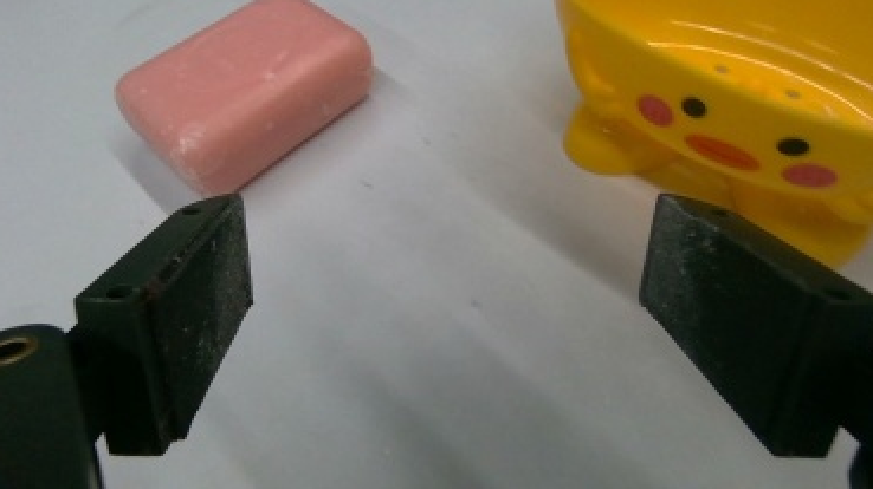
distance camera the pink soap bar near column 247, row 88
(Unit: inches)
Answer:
Maybe 6.4 inches.
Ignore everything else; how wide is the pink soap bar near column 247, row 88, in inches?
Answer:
roughly 2.1 inches
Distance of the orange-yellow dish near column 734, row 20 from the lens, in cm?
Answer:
It's roughly 15.6 centimeters from the lens.
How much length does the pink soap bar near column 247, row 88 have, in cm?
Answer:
Probably 7.6 centimeters.
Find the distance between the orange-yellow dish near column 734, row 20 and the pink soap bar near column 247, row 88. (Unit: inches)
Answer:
Estimated: 6.0 inches.
